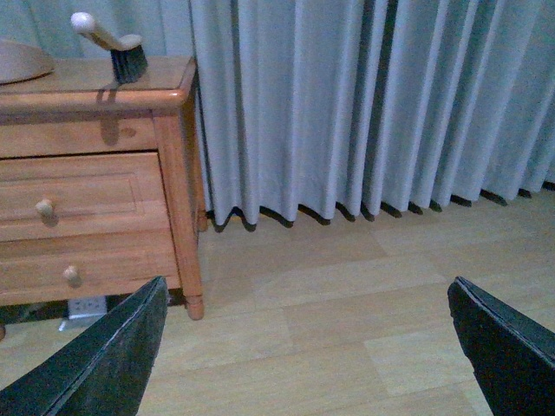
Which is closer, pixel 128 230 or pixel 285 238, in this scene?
pixel 128 230

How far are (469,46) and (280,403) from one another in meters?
0.952

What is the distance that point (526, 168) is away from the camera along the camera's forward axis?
1.150m

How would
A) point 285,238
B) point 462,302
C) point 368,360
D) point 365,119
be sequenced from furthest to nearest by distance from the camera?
point 285,238 → point 365,119 → point 368,360 → point 462,302

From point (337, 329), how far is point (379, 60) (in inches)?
26.31

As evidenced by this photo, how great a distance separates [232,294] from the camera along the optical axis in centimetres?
89.8

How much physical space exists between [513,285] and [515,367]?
3.442 feet

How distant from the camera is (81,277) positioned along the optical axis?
2.134 ft

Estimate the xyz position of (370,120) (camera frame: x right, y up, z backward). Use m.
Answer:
(0.253, 0.249, -0.940)

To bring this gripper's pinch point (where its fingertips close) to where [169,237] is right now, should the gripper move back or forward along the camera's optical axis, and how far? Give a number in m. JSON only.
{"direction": "forward", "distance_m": 0.539}

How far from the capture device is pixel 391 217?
1.208 metres

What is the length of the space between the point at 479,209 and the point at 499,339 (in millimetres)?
1364

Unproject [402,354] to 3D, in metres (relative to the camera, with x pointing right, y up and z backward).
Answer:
(0.268, -0.307, -0.735)

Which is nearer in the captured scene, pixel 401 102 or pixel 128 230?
pixel 128 230

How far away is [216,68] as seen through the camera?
82.5cm

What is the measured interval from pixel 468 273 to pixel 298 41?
0.776m

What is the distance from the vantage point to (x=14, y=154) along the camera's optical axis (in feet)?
1.743

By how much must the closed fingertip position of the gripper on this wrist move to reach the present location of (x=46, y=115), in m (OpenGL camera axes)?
(-0.357, 0.168, -0.415)

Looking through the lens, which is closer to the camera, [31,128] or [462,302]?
[462,302]

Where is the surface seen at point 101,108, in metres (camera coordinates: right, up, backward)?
(-0.261, 0.153, -0.508)

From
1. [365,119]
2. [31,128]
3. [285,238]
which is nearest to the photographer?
[31,128]

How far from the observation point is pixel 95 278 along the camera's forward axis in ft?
2.148

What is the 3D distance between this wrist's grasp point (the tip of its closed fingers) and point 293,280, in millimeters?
864

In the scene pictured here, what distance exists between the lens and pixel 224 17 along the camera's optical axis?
0.790 m

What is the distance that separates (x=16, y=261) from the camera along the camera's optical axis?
611 mm

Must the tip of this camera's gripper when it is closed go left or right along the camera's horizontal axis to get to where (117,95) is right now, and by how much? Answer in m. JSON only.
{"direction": "left", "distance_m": 0.242}

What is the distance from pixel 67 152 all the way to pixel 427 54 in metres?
0.816
